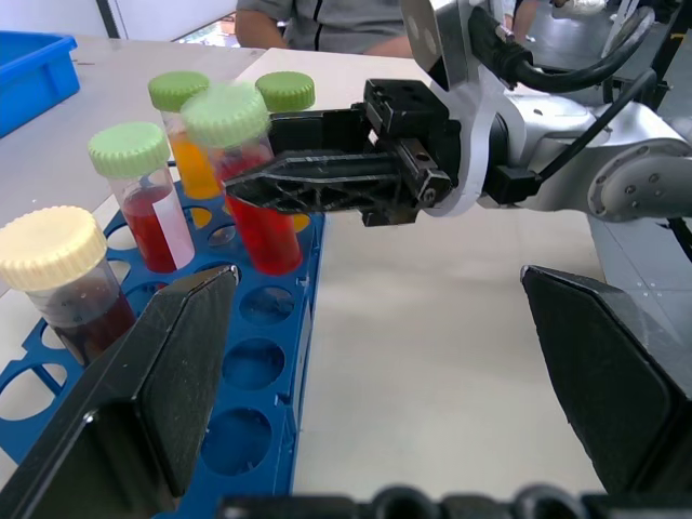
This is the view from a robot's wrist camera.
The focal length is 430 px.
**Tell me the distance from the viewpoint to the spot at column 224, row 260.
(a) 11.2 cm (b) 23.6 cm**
(b) 23.6 cm

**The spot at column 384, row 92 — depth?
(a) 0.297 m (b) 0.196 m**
(b) 0.196 m

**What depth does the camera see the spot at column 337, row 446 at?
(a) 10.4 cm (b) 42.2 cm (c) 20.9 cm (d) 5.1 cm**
(c) 20.9 cm

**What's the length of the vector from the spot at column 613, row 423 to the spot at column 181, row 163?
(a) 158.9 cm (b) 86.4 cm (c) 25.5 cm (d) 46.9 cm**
(c) 25.5 cm

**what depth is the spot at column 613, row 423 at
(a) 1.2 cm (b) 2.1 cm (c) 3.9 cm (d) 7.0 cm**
(d) 7.0 cm

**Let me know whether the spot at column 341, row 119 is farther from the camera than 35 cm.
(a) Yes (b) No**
(b) No

